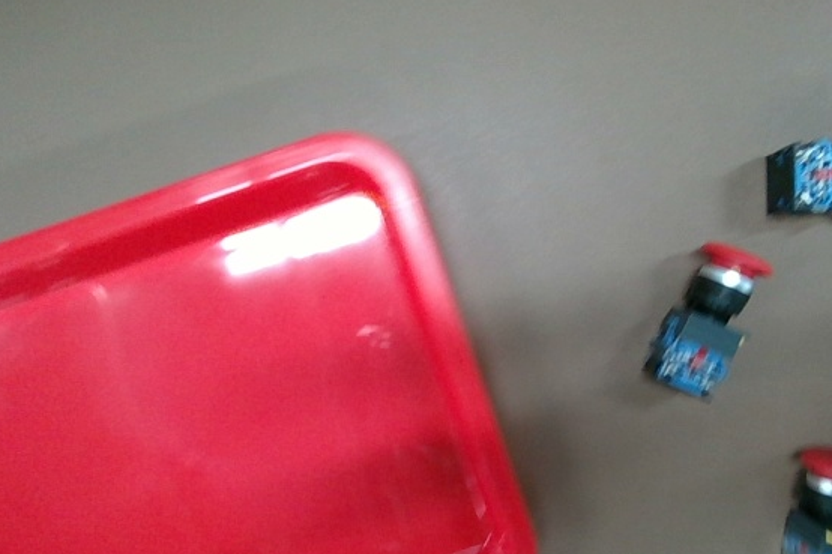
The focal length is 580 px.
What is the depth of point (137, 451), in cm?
31.7
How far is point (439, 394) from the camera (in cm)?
32.3
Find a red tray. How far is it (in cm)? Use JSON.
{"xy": [236, 374], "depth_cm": 31.5}
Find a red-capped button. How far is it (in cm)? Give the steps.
Position in the image: (723, 254)
Opposite edges: (703, 248), (772, 273)
Size in pixels = √((772 - 703)² + (273 - 248)²) = 73 px
Real size ≈ 3.6 cm
Depth = focal length × real size / size in pixels = 580 × 3.6 / 73 = 28.6 cm
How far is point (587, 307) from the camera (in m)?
0.325
